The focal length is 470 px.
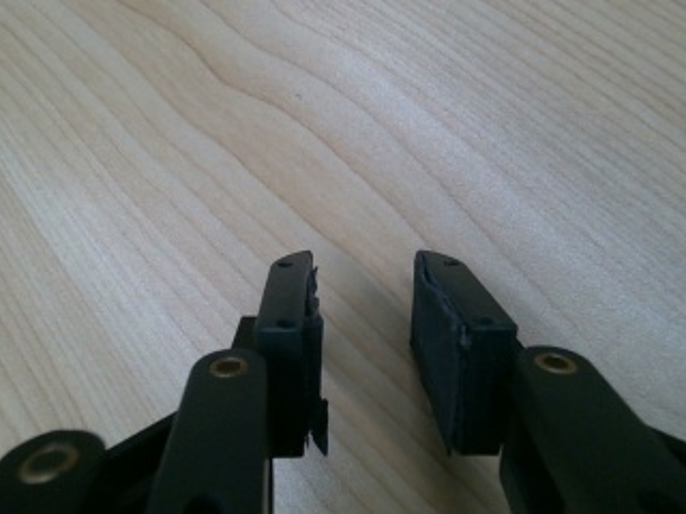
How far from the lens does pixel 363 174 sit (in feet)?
0.402

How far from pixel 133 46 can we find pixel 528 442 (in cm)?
15.0

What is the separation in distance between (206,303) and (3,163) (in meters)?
0.083

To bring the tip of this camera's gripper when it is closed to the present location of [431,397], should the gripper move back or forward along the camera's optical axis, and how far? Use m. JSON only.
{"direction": "back", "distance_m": 0.029}

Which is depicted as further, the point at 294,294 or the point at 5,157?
the point at 5,157

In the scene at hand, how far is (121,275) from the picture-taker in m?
0.126

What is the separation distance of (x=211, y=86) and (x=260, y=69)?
0.050 feet

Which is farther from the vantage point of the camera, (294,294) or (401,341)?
(401,341)

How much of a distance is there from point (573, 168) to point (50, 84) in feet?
0.509

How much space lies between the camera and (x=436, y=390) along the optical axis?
8.1cm

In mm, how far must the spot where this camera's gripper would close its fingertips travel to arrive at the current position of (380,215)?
19

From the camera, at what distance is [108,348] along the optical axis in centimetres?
12.2

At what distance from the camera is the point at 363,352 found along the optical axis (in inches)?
4.44

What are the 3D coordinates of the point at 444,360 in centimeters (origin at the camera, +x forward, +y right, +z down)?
(7.6, 1.6, 1.7)

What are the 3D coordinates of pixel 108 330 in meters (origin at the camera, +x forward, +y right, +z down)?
(0.123, -0.063, 0.020)

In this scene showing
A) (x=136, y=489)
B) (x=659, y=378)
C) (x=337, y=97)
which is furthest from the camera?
(x=337, y=97)

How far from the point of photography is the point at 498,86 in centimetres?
12.3

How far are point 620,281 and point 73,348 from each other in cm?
13.8

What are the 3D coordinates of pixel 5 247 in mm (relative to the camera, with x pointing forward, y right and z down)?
(133, -99, -3)

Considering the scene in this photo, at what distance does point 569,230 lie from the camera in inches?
4.44

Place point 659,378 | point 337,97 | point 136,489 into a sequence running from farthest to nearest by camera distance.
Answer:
point 337,97, point 659,378, point 136,489

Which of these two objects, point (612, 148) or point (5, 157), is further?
point (5, 157)

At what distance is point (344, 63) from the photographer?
5.15 inches

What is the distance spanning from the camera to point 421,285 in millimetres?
87

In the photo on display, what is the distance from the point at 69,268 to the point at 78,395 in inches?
1.38

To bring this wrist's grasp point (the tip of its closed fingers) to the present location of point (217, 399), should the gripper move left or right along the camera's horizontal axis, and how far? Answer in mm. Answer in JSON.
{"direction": "left", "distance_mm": 21}

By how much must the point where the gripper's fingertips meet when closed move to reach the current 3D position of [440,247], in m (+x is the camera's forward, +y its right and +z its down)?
(0.003, 0.019, -0.009)
